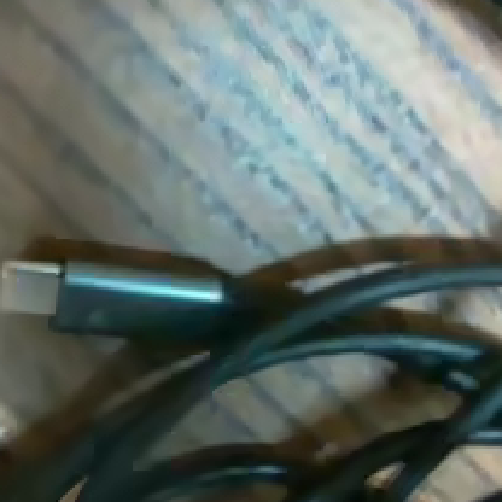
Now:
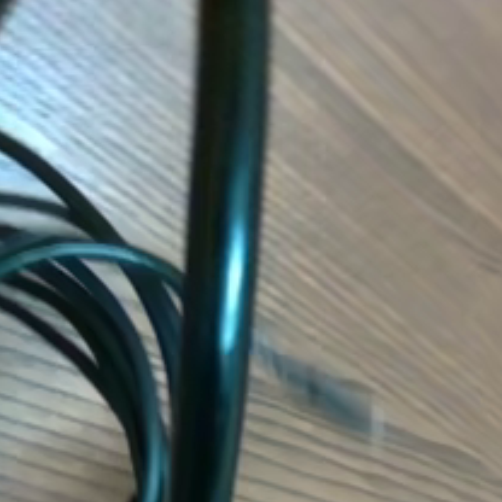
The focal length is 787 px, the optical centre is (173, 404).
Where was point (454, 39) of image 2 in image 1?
out of view
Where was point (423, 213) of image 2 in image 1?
out of view
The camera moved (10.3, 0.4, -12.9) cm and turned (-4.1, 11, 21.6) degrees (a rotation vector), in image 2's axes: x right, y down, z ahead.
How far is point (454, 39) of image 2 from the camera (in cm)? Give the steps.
Same point in image 1: out of view, so can't triangulate
Estimated depth: about 33.5 cm
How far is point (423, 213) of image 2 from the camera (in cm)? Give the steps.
Same point in image 1: out of view, so can't triangulate
Estimated depth: about 35.3 cm
